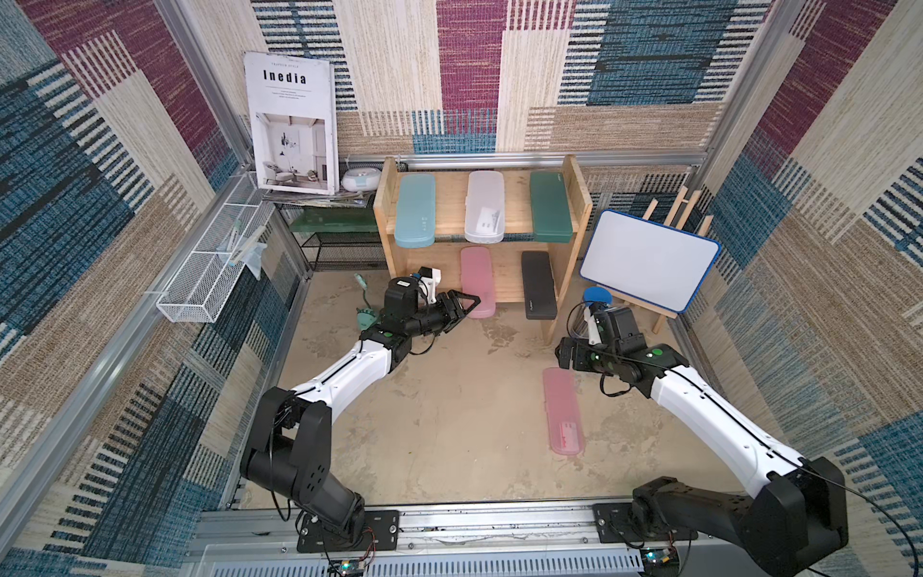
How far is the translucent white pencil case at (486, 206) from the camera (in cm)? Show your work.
Real span ~ 7.6 cm
Edge pixels: (466, 206), (505, 206)
Apparent span = 505 - 466 = 39 px
Focal length ~ 360 px
Distance = focal length * real span / apparent span = 360 * 7.6 / 39 = 70.2 cm
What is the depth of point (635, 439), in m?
0.87
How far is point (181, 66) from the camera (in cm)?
74.7
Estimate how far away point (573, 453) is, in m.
0.85
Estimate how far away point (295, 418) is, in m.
0.49
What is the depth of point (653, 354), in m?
0.58
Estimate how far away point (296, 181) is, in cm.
83.9
